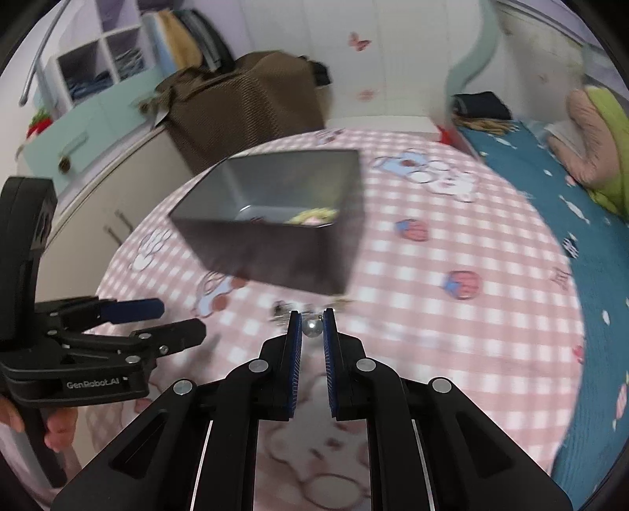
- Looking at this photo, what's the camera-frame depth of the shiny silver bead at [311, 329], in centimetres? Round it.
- It's about 13 cm away.
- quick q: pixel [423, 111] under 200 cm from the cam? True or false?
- true
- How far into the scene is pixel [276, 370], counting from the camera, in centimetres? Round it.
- It's 8 cm away.
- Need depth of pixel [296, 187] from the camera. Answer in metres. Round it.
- About 0.23 m from the camera.
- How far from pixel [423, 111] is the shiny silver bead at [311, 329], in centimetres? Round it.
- The distance is about 158 cm.
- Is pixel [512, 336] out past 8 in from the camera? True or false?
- false
